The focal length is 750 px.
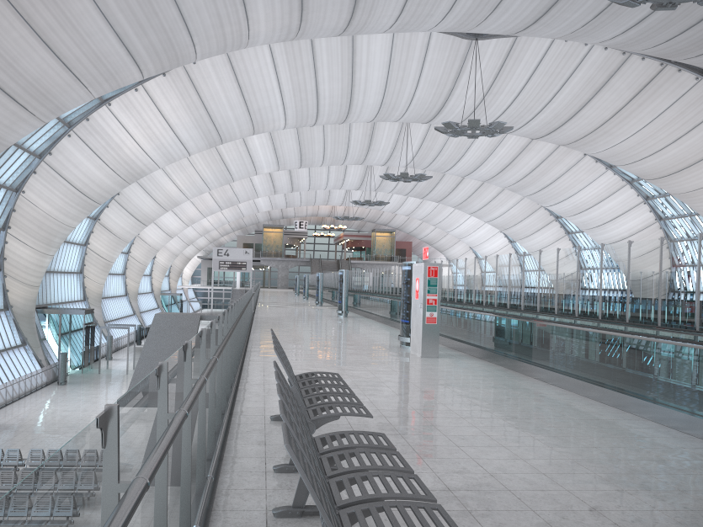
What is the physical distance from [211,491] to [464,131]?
117 ft

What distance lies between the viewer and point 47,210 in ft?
136

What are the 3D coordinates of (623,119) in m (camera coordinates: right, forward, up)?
(15.99, 44.32, 8.49)

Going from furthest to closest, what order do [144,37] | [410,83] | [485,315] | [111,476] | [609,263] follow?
[410,83], [144,37], [485,315], [609,263], [111,476]

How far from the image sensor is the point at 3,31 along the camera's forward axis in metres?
22.4

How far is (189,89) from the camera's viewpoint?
3942cm

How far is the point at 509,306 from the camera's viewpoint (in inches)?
698

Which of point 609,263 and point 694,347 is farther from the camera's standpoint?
point 609,263

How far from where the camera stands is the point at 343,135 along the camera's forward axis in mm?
59639

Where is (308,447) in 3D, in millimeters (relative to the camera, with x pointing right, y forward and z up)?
(-186, 3225, -799)

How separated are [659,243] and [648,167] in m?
40.5

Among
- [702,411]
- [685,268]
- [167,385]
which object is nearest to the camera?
[167,385]

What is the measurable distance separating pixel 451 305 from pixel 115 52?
1414 centimetres

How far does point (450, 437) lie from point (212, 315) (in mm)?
21929

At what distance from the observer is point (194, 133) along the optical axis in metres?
42.8

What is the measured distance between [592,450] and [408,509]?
101 inches

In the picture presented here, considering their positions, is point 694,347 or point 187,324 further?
point 187,324

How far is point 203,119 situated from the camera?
137ft

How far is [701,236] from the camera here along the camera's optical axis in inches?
398

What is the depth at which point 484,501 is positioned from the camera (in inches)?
190

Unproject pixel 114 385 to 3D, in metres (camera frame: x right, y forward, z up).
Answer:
(-13.68, 42.85, -7.04)

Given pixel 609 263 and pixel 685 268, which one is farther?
pixel 609 263

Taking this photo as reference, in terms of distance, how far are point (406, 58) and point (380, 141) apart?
66.8 ft
